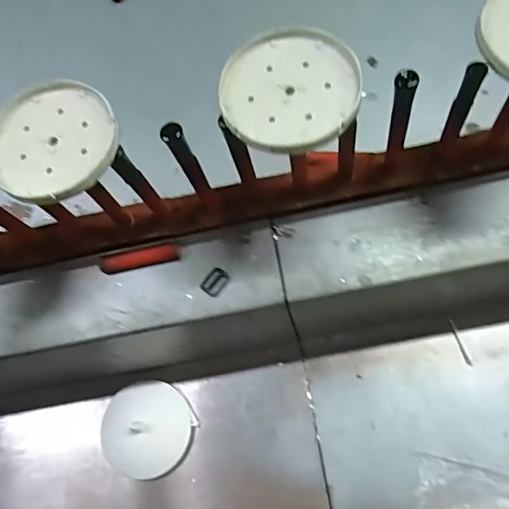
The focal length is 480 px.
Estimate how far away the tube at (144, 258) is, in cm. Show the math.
Edge pixels: (99, 267), (179, 250)
Actual size ~ 9.3 cm
Size in pixels = sqrt((179 - 99)**2 + (267 - 250)**2) = 82 px
Distance = focal length * actual size / size in pixels = 480 * 9.3 / 82 = 54.4 cm
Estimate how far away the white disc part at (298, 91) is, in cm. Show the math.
Edge pixels: (217, 91), (361, 91)
Actual size ~ 11.4 cm
Size in pixels = 361 - 217 = 144 px
Distance = focal length * actual size / size in pixels = 480 * 11.4 / 144 = 38.0 cm
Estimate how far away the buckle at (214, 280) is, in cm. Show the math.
Edge pixels: (224, 270), (206, 293)
Actual size ~ 3.3 cm
Size in pixels = sqrt((224 - 206)**2 + (293 - 270)**2) = 29 px
Distance = focal length * actual size / size in pixels = 480 * 3.3 / 29 = 54.6 cm
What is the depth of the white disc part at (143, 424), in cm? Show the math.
Edge pixels: (149, 380), (149, 480)
Actual size ~ 13.6 cm
Size in pixels = 480 - 380 = 100 px
Distance = focal length * actual size / size in pixels = 480 * 13.6 / 100 = 65.3 cm
